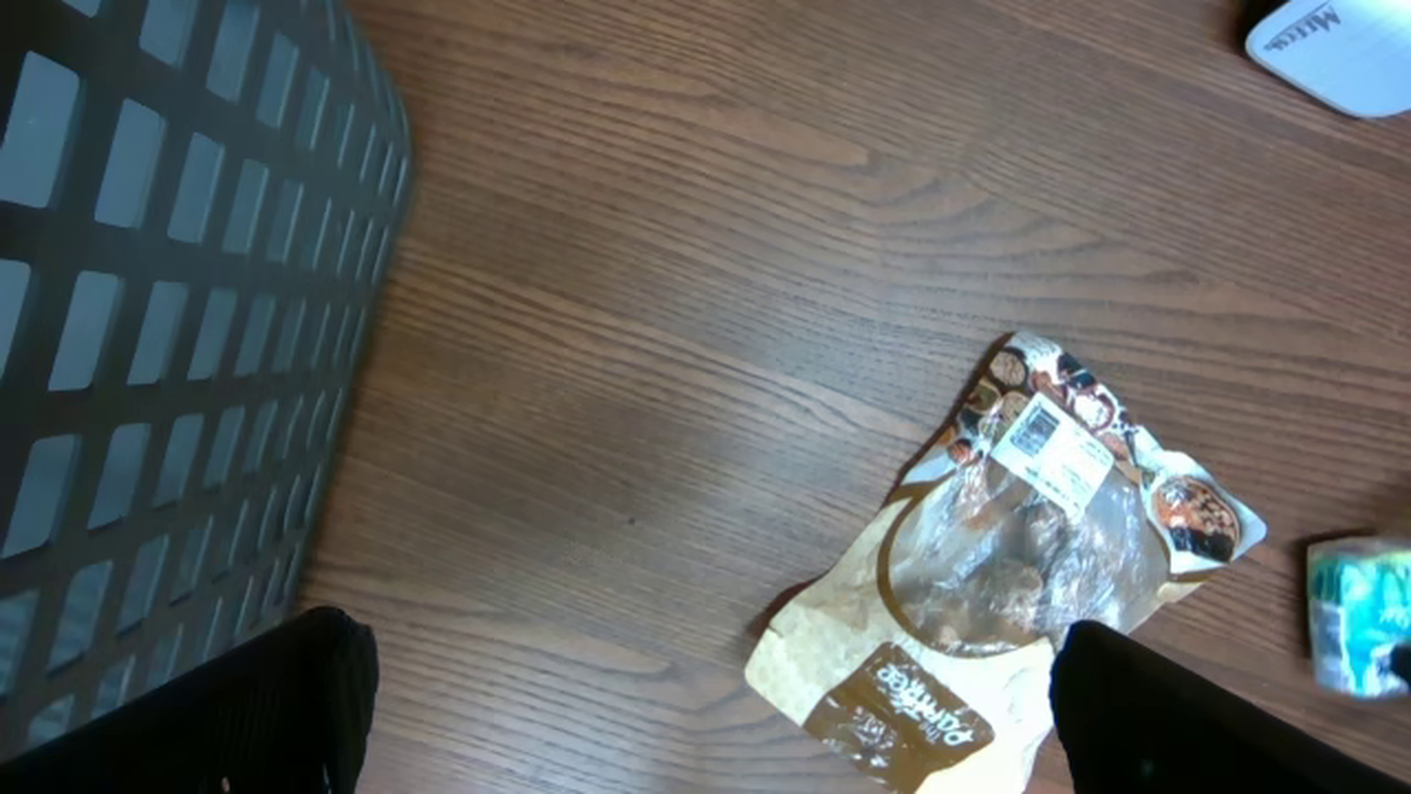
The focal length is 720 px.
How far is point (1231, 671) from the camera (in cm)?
38.9
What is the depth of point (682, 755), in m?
0.381
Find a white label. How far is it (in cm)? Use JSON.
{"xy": [1050, 451], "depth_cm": 34.7}
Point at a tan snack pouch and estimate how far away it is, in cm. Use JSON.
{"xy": [1050, 526], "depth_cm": 34.4}
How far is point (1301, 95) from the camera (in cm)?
37.4
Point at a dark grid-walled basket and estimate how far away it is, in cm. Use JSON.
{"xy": [208, 153], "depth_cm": 18.0}
